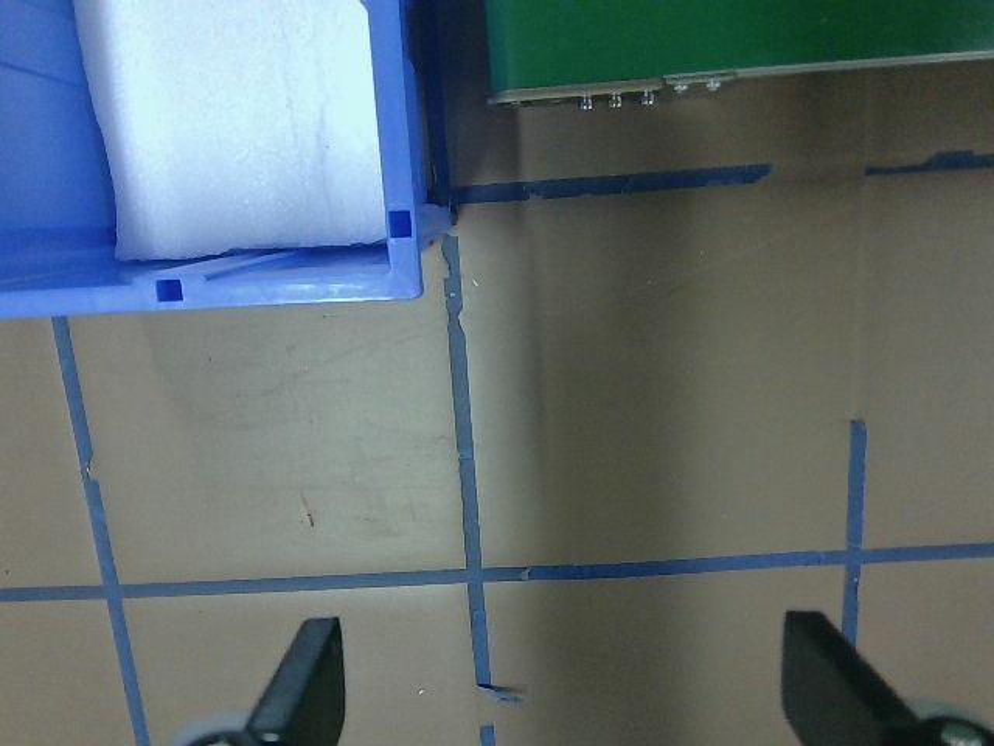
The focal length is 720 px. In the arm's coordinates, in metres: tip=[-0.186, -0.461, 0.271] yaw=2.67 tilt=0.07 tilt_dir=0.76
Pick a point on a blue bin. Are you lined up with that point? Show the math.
Blue bin: at (39, 148)
Spot straight below the gripper: (535, 388)
Offset right in the picture ≈ -0.236 m
Offset up in the picture ≈ 0.137 m
Picture right, in the arm's axes = (cos(yaw), sin(yaw)) = (cos(2.67), sin(2.67)) = (-0.891, 0.454)
Picture up, in the arm's axes = (-sin(yaw), cos(yaw)) = (-0.454, -0.891)
Move = offset right × picture right + offset up × picture up = -0.236 × (-0.891, 0.454) + 0.137 × (-0.454, -0.891) = (0.148, -0.229) m
Goal = tip + move = (-0.186, -0.461) + (0.148, -0.229) = (-0.038, -0.690) m
Length of the move = √(0.148² + (-0.229)²) = 0.273 m
Lined up (within 0.02 m)? 0.273 ≥ 0.02, so no
